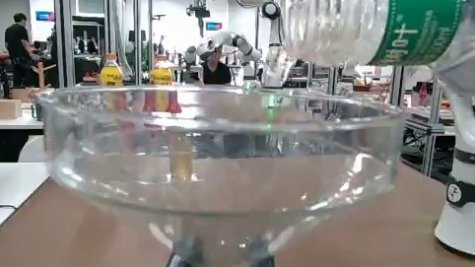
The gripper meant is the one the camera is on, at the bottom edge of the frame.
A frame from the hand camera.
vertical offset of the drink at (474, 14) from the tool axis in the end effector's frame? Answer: It's 10.0 cm up in the gripper's frame.
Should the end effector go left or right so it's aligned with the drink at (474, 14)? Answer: My answer: right.
